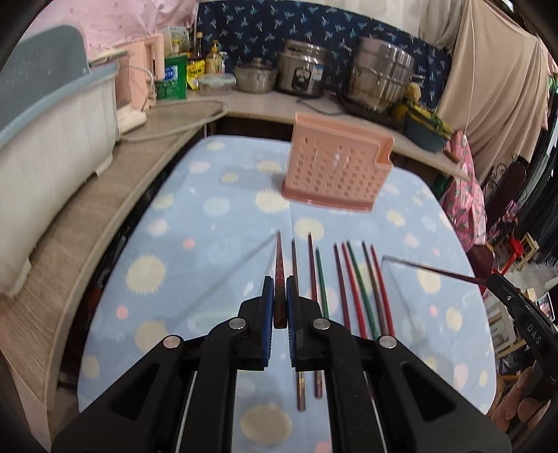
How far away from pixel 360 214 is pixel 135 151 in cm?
45.6

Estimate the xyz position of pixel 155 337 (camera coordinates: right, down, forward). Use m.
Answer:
(-0.146, 0.130, 0.196)

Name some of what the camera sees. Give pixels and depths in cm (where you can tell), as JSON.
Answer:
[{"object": "pink perforated utensil holder", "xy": [335, 171], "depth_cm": 34.1}, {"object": "white tub", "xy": [45, 146]}, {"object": "wooden counter", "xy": [105, 195], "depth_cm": 24.6}, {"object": "dark red chopstick", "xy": [279, 265]}]

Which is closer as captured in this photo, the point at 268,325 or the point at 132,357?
the point at 268,325

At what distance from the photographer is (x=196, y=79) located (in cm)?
72.9

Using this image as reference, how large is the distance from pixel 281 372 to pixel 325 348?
174 mm

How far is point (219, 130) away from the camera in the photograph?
2.264 feet

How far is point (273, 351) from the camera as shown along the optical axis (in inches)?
8.41

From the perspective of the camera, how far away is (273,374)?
0.639 ft

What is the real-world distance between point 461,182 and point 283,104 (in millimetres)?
910

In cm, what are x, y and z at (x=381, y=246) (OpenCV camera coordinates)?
(17.6, 3.6, 34.2)

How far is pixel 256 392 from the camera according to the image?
0.583ft

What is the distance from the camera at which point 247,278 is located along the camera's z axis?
0.27m

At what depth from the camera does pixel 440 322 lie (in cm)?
24.8

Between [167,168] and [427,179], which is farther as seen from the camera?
[427,179]

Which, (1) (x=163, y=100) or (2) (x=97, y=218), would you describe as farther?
(1) (x=163, y=100)

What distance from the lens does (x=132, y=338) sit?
18.5 cm

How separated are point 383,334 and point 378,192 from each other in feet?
0.83
